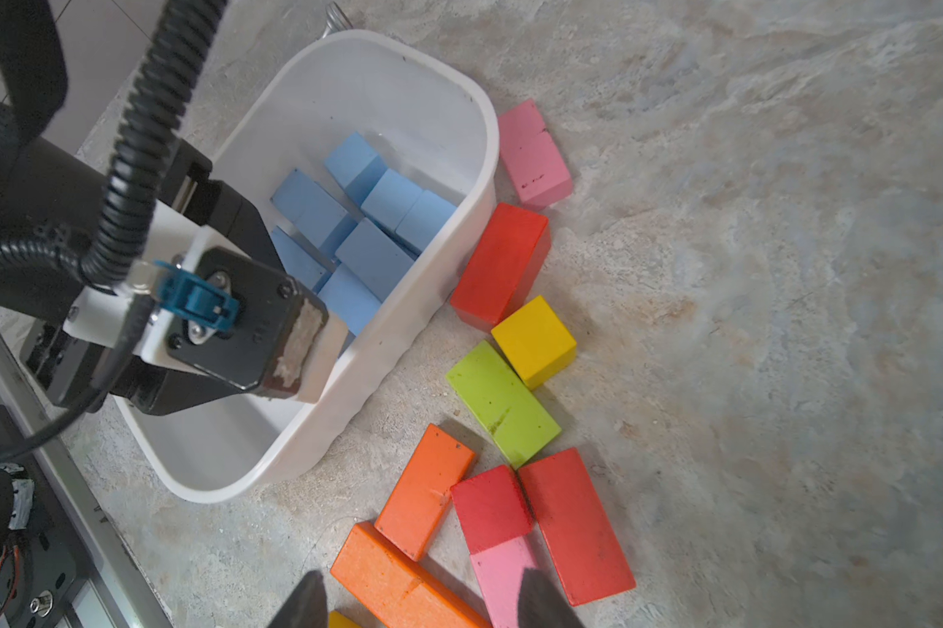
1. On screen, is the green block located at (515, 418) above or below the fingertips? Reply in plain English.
In the image, the green block located at (515, 418) is above the fingertips.
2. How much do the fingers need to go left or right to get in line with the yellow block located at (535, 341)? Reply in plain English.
Lining my fingers up with the yellow block located at (535, 341) takes a sideways move of 5 centimeters to the right.
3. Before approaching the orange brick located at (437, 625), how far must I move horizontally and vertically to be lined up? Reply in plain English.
Relative to where the gripper currently aims, the orange brick located at (437, 625) lies 1 centimeter to the right and 11 centimeters down.
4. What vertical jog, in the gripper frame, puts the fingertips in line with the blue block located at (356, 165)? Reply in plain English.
The end-effector-frame vertical offset from the gripper line to the blue block located at (356, 165) comes out to 7 centimeters up.
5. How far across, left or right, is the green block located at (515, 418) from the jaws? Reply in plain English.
The TCP must translate sideways to align with the green block located at (515, 418), by 5 centimeters to the right.
